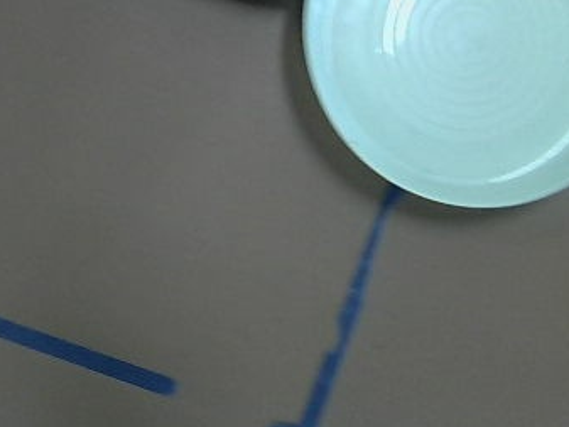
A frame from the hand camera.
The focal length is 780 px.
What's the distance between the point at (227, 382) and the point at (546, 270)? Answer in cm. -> 18.3cm.
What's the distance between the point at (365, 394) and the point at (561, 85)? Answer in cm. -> 19.8cm.
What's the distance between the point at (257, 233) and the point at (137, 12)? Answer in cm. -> 13.4cm.
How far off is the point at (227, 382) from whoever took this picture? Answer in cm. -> 41.1cm.
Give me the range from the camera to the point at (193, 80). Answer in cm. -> 41.0cm.
